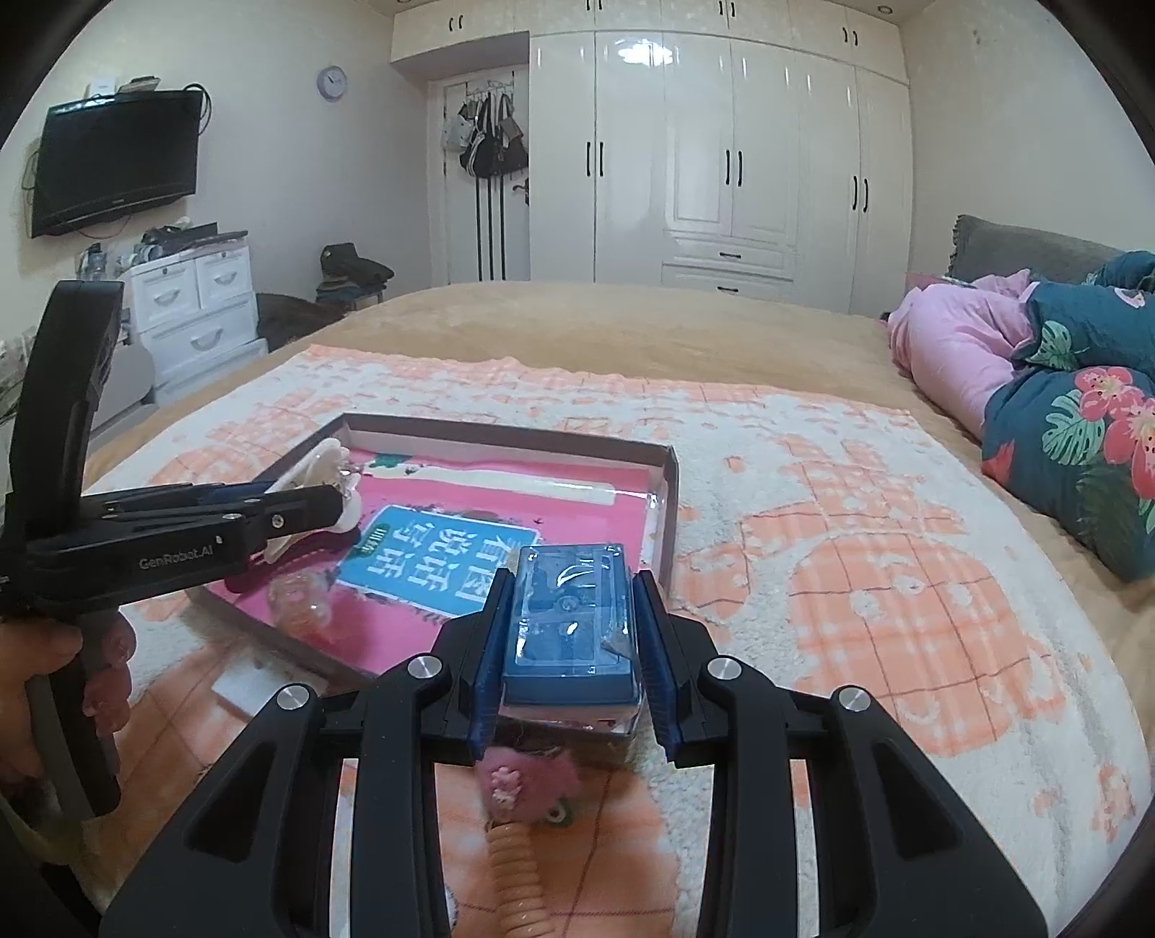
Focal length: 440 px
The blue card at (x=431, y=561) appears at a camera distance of 0.266 m.
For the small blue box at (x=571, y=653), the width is 0.028 m.
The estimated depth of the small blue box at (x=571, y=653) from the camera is 0.090 m.
